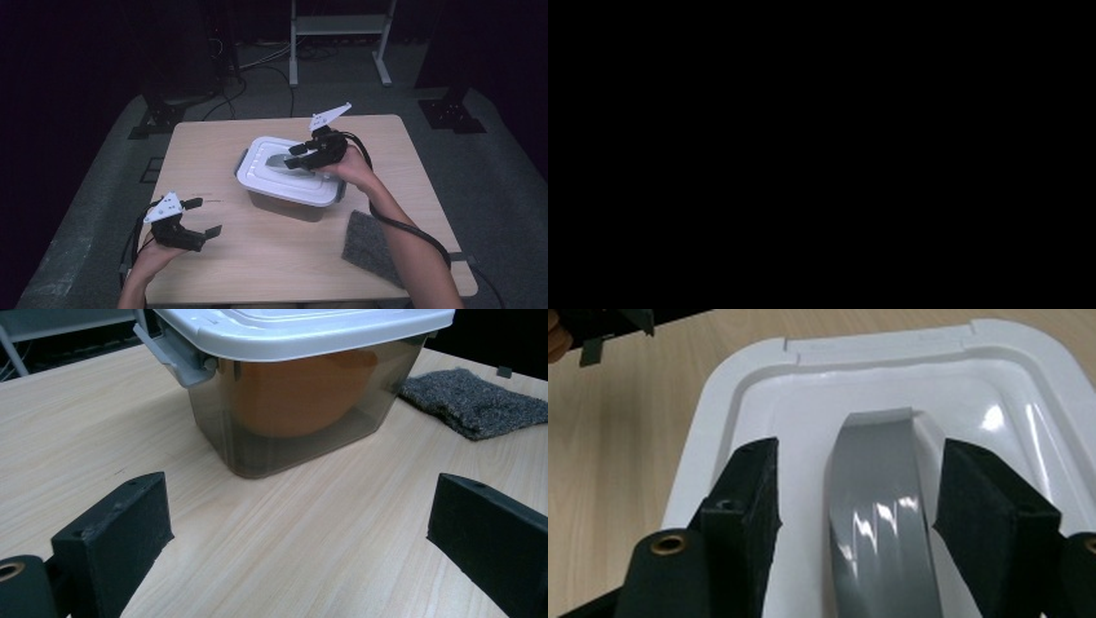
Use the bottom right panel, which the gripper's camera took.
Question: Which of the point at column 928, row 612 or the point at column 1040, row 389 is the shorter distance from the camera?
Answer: the point at column 928, row 612

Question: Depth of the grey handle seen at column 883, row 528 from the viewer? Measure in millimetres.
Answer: 123 mm

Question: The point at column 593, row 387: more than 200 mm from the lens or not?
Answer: yes

